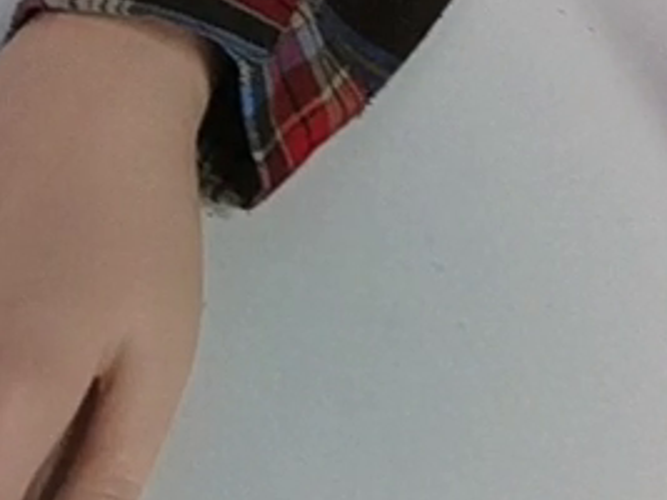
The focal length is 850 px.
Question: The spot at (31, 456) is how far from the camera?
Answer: 0.162 m

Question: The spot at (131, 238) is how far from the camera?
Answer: 0.182 m

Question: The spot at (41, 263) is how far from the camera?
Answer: 0.170 m

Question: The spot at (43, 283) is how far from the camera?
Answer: 0.169 m

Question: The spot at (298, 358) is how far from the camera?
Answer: 0.216 m

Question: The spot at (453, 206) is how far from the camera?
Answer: 0.252 m

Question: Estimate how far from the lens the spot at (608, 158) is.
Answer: 0.281 m

